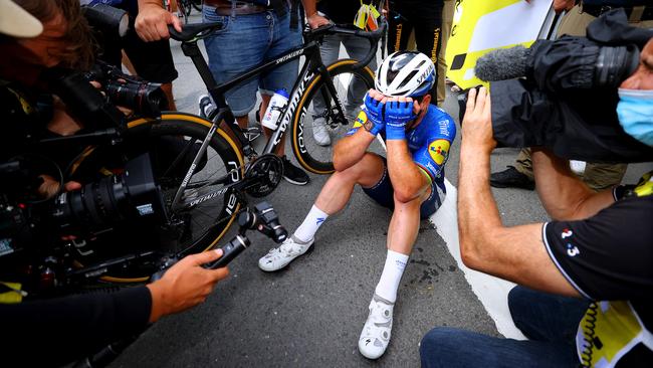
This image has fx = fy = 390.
how far the microphone on camera at (x=503, y=63) from the jersey sleeve at (x=436, y=147)
Answer in feet. About 1.6 ft
how far the point at (x=204, y=312) from the white sock at (x=391, y=276)
Answer in feet. About 2.2 ft
how far the person's sneaker at (x=377, y=329) from the white cycling helmet at (x=405, y=74)
Answer in feet. About 2.7 ft
